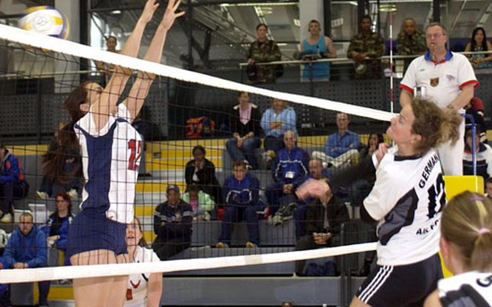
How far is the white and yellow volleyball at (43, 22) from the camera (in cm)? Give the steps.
Edges: (19, 20), (68, 33)
True size ≈ 39.6 cm
Size in the image = √((68 - 19)² + (33 - 20)²) = 51 px
Focal length ≈ 760 px
Depth = focal length × true size / size in the image = 760 × 39.6 / 51 = 590.1 cm
